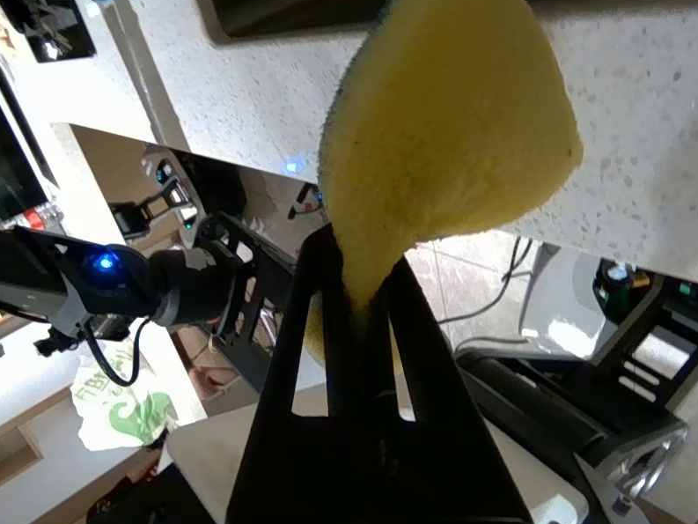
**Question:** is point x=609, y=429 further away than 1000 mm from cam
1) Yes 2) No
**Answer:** 2) No

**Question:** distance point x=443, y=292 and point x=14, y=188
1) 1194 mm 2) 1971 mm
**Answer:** 1) 1194 mm

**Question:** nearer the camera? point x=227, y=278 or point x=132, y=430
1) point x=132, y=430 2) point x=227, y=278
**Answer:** 2) point x=227, y=278

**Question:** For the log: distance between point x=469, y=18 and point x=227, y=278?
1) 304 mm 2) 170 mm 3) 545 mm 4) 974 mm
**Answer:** 3) 545 mm

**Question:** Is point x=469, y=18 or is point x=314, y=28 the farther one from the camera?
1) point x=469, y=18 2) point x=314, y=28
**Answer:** 2) point x=314, y=28

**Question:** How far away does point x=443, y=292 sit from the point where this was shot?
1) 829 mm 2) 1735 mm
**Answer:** 2) 1735 mm

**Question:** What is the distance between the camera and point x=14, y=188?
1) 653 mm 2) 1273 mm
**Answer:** 2) 1273 mm

